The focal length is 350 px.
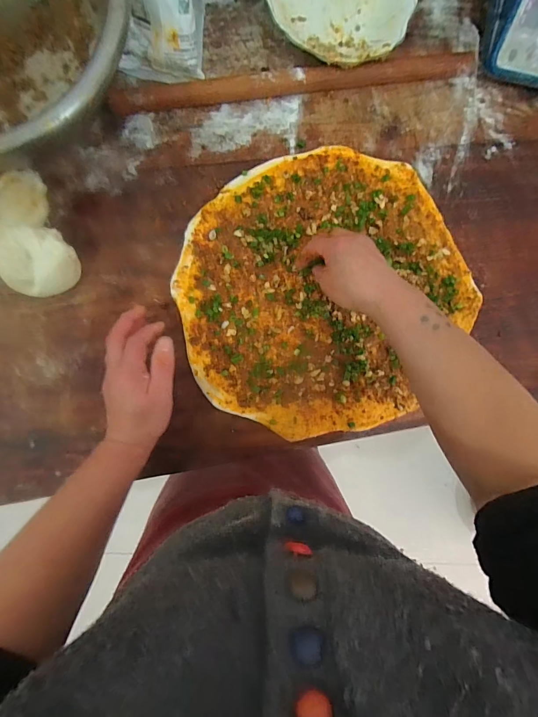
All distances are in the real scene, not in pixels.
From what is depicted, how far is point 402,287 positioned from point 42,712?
350mm

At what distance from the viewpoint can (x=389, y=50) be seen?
44.7cm

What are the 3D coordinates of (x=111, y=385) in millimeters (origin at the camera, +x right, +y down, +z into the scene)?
(-157, 26, 350)

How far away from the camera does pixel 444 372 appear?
0.973 feet

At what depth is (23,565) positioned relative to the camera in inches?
10.44

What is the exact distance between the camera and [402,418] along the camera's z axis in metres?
0.486

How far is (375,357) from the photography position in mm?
477

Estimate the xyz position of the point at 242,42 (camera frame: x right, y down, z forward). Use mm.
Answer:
(-35, -413, 461)

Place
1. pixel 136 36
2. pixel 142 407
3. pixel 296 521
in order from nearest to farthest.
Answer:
pixel 296 521 → pixel 142 407 → pixel 136 36

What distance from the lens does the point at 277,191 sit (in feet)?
1.500

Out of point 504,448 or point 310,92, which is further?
point 310,92

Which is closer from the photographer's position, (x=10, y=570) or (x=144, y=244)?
(x=10, y=570)

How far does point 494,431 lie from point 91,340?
43.0 cm

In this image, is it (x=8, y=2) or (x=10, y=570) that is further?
(x=8, y=2)

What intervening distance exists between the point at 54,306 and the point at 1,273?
0.061 metres

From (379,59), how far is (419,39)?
0.104 metres

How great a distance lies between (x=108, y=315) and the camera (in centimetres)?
43.6

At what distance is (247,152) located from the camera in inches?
18.16

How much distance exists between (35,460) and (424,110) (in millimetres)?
681

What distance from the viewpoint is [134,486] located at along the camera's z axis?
1076 millimetres

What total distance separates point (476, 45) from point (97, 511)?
2.450 feet

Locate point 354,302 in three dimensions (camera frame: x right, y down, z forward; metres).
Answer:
(0.084, -0.055, 0.347)

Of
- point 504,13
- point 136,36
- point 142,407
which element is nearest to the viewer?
point 142,407
